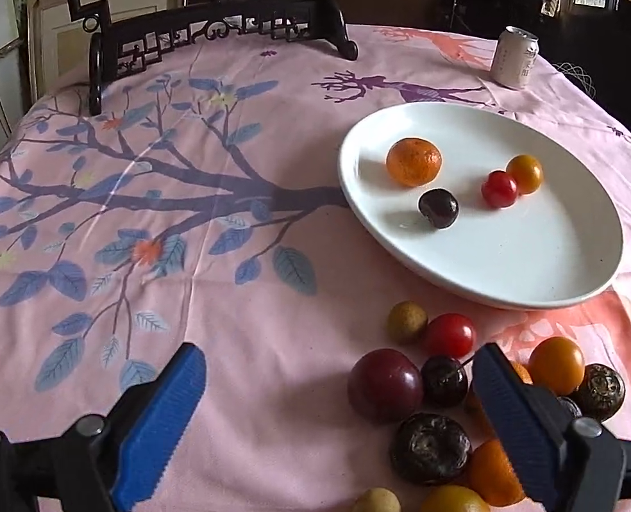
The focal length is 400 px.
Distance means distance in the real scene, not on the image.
What's the straight distance from point column 384, row 434 over to point column 618, row 286?
23.5 centimeters
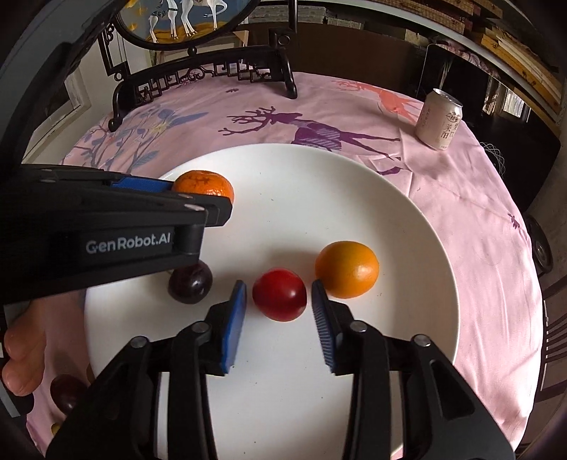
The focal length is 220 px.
What's the straight distance from point column 293, row 268 over to point column 321, row 64?
102.8 centimeters
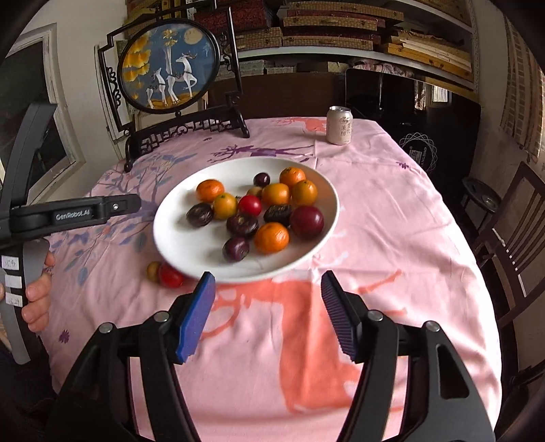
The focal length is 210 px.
What's the straight distance from point column 439, row 189 over to point column 422, row 102?
58.6 centimeters
